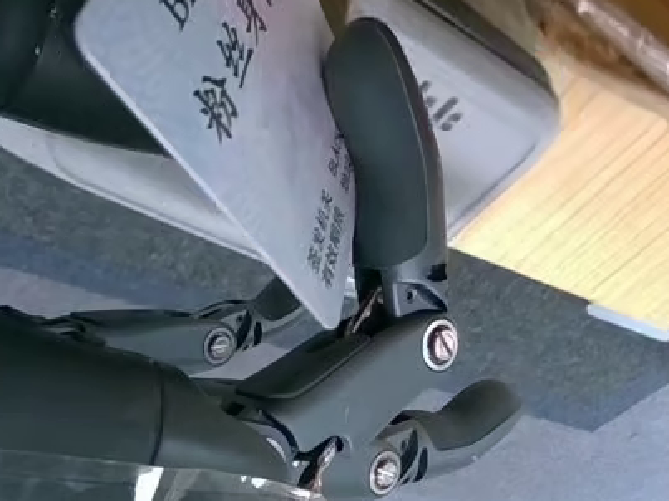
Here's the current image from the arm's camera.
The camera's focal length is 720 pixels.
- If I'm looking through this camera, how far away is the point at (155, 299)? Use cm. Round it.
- 141 centimeters
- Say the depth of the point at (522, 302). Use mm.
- 1474 millimeters
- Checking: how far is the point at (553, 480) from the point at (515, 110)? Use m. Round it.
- 2.18 meters
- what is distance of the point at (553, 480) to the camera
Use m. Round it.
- 2.13 meters
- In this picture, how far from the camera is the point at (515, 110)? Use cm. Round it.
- 17 centimeters
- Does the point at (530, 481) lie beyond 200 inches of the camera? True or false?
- false
